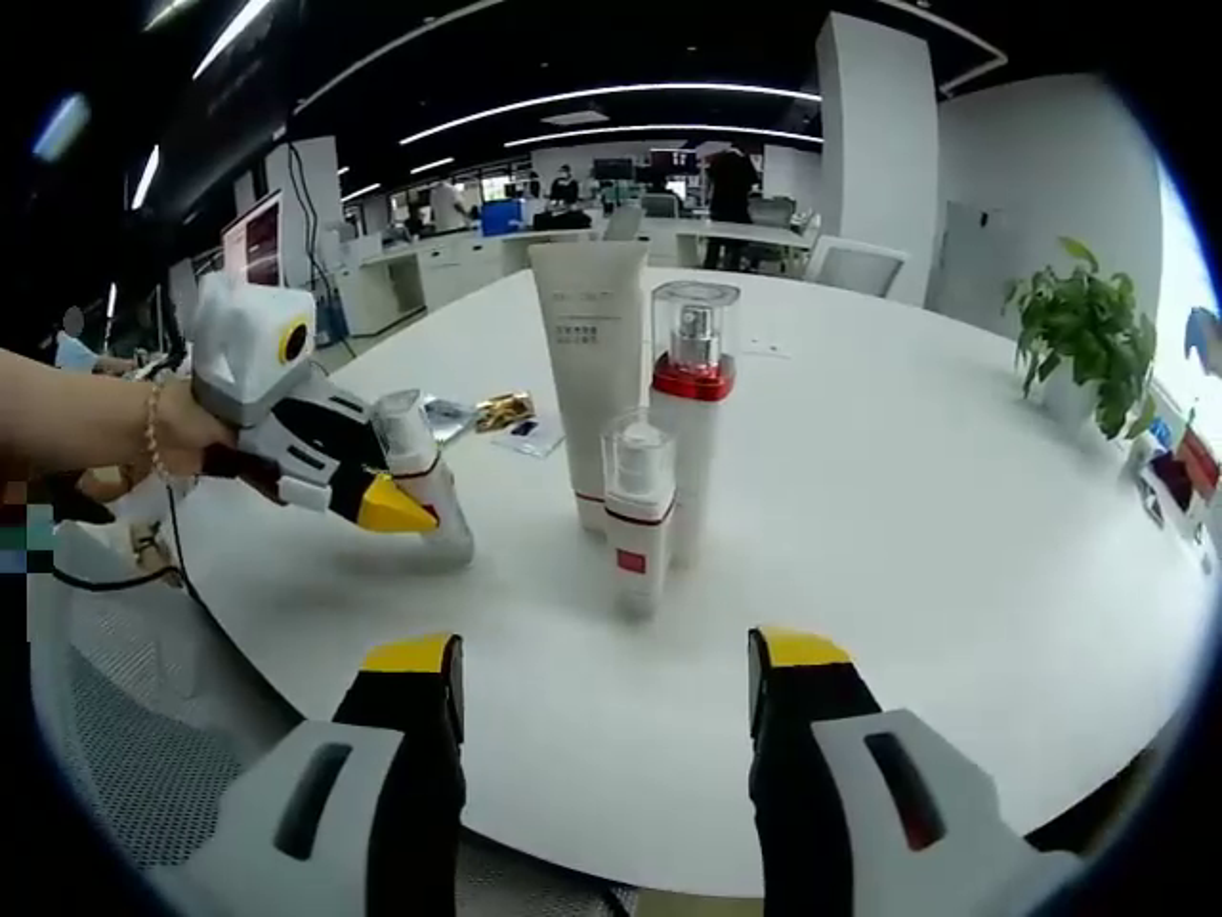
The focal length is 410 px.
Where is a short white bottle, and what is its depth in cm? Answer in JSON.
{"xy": [638, 449], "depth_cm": 16.3}
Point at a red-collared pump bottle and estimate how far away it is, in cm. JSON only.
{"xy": [694, 314], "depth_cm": 17.2}
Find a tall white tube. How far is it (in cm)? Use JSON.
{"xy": [587, 281], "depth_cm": 18.5}
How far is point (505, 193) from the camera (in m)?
4.99
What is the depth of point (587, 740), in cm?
16.8
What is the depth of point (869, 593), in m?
0.22
